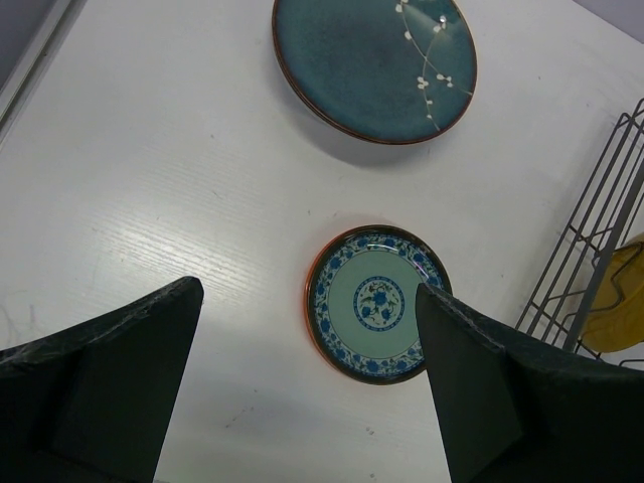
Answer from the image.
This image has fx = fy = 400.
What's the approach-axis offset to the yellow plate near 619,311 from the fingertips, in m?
roughly 0.100 metres
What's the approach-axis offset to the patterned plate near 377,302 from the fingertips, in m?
roughly 0.121 metres
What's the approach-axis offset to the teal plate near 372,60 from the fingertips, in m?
roughly 0.316 metres
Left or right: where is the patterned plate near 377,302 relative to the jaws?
right
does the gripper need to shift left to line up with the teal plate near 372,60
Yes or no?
no
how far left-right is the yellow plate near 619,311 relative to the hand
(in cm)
right by 27.7 centimetres
